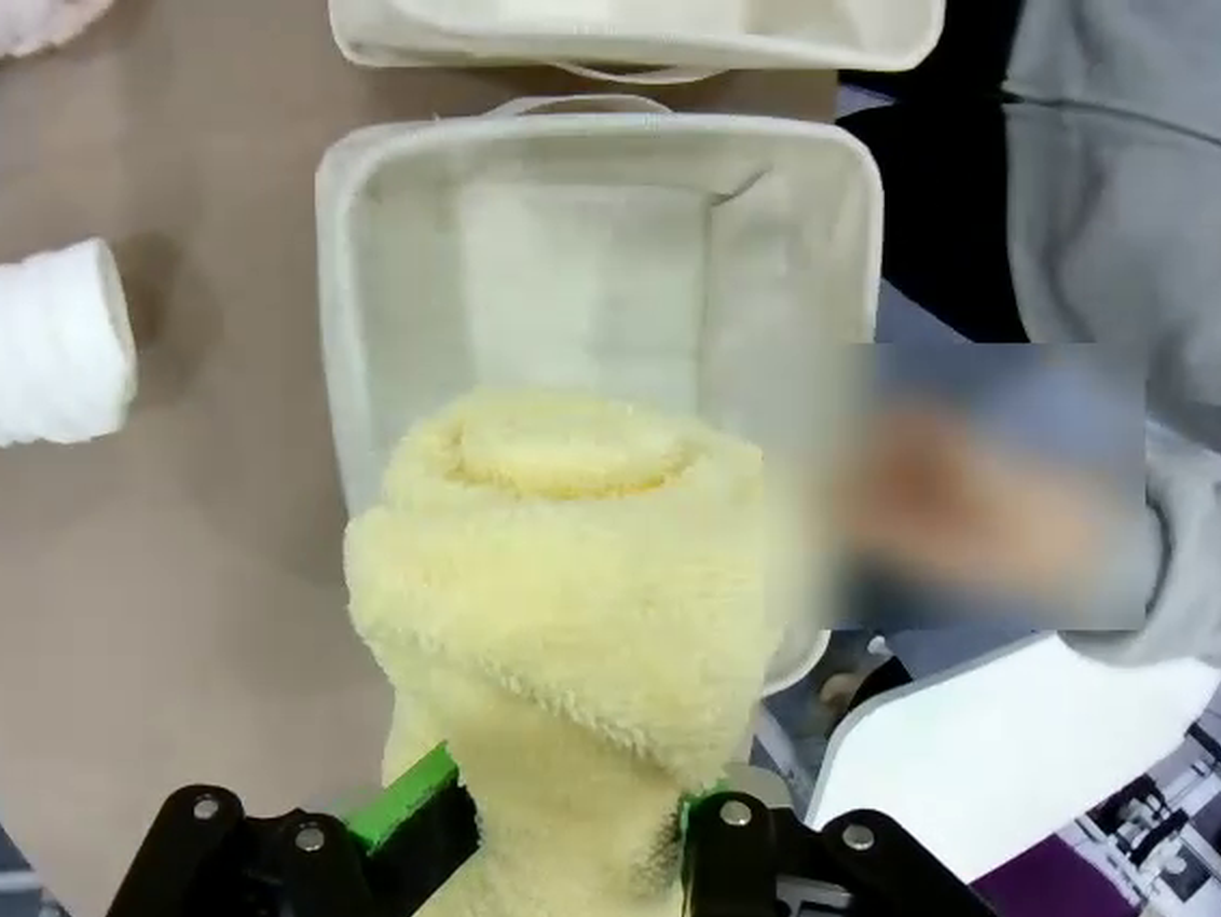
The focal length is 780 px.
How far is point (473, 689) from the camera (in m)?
0.111
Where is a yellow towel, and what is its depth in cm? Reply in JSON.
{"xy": [564, 566], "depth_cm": 10.7}
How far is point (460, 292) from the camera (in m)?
0.371
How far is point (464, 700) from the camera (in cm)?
11.2
